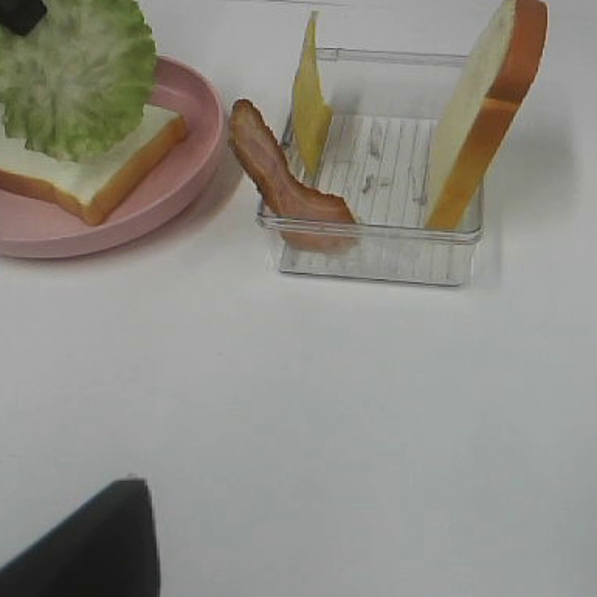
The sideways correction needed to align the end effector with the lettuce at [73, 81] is 174 millimeters to the left.
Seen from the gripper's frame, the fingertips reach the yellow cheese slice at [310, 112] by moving 35 millimeters to the left, 15 millimeters up and 447 millimeters forward.
